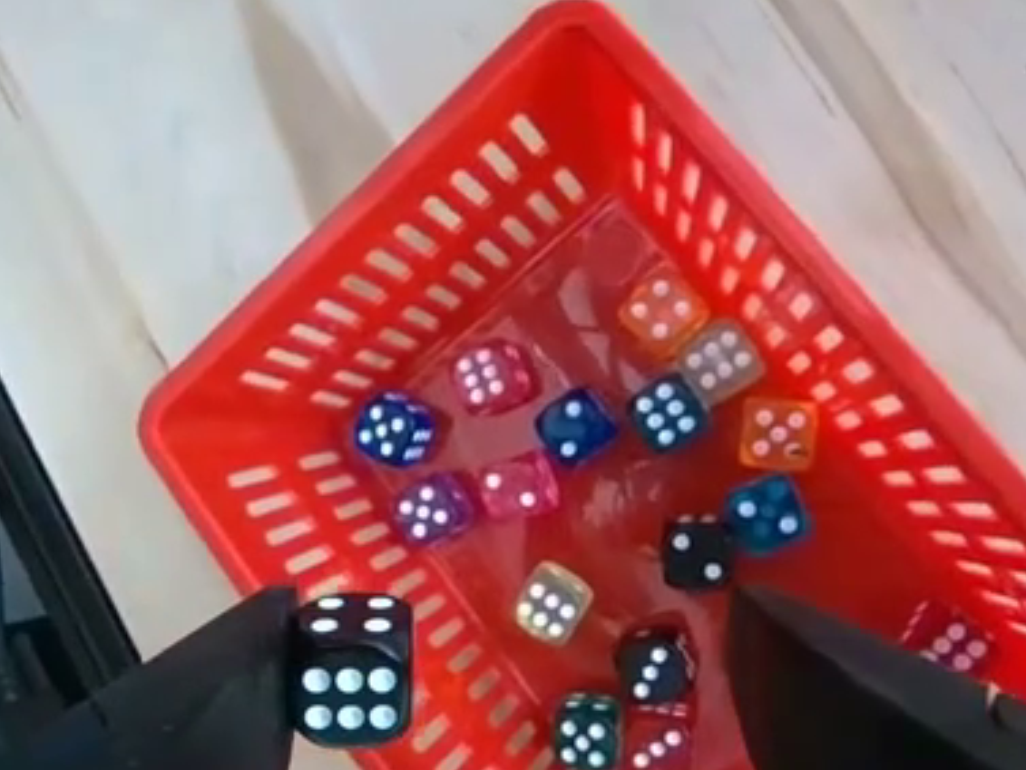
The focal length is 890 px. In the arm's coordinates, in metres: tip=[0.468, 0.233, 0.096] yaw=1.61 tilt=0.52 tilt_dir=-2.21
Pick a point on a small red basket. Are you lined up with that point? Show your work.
Small red basket: at (453, 330)
Spot straight below the gripper: (654, 538)
Error right in the image ≈ -0.047 m
Error up in the image ≈ 0.045 m
Image right, in the arm's axes = (cos(yaw), sin(yaw)) = (cos(1.61), sin(1.61)) = (-0.039, 0.999)
Image up, in the arm's axes = (-sin(yaw), cos(yaw)) = (-0.999, -0.039)
Move = error right × image right + error up × image up = -0.047 × (-0.039, 0.999) + 0.045 × (-0.999, -0.039) = (-0.043, -0.049) m
Target = tip + move = (0.468, 0.233) + (-0.043, -0.049) = (0.425, 0.184) m
Distance to move = √((-0.043)² + (-0.049)²) = 0.065 m
Lined up (within 0.02 m)? 0.065 ≥ 0.02, so no
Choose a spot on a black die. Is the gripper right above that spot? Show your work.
Black die: at (346, 667)
Spot straight below the gripper: (654, 538)
Error right in the image ≈ -0.015 m
Error up in the image ≈ -0.004 m
Image right, in the arm's axes = (cos(yaw), sin(yaw)) = (cos(1.61), sin(1.61)) = (-0.039, 0.999)
Image up, in the arm's axes = (-sin(yaw), cos(yaw)) = (-0.999, -0.039)
Move = error right × image right + error up × image up = -0.015 × (-0.039, 0.999) + (-0.004) × (-0.999, -0.039) = (0.005, -0.015) m
Target = tip + move = (0.468, 0.233) + (0.005, -0.015) = (0.473, 0.218) m
Distance to move = √(0.005² + (-0.015)²) = 0.016 m
Lined up (within 0.02 m)? 0.016 < 0.02, so yes
